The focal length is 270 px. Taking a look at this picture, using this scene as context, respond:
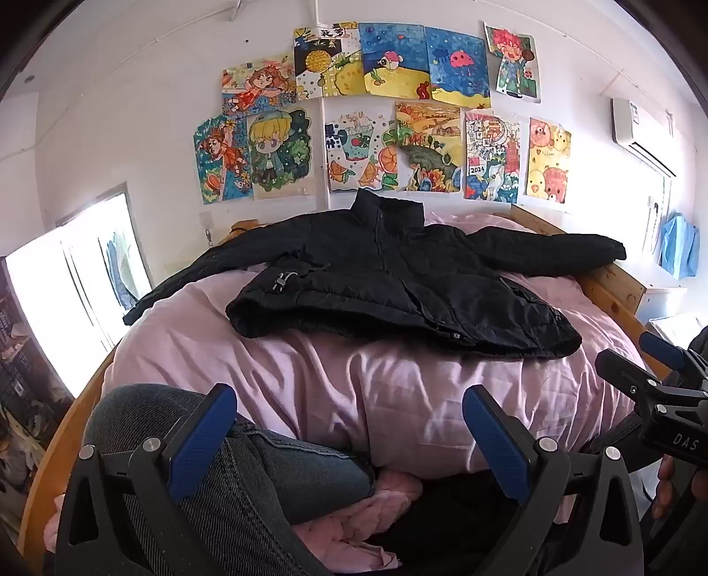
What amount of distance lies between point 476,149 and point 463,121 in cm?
12.0

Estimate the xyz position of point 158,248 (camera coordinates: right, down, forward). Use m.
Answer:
(-0.958, -0.302, 1.116)

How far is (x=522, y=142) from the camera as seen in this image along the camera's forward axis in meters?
0.796

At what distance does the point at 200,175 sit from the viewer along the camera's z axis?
94.1cm

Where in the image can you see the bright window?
[75,284]

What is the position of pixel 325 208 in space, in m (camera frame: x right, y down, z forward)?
(-0.093, -0.385, 1.007)

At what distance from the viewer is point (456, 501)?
0.849 feet

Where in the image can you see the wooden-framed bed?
[611, 290]

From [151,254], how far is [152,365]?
1226mm

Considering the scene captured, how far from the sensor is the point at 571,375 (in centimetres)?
27.6

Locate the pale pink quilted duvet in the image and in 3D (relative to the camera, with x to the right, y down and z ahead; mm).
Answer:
[398,381], at (54, 80, 294)

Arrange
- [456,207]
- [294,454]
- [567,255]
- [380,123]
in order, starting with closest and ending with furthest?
[294,454] < [567,255] < [380,123] < [456,207]

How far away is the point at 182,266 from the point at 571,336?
1.442m

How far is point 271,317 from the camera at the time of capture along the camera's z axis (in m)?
0.289

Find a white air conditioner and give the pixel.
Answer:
(642, 133)

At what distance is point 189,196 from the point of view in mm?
989

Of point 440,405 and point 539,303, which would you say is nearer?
point 440,405

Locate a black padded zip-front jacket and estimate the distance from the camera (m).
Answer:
[398, 284], 0.370 m

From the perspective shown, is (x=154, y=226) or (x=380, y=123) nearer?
(x=380, y=123)

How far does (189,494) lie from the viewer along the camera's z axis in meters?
0.062

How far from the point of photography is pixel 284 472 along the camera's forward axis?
18.8 cm

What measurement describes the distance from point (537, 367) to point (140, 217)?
1.580m
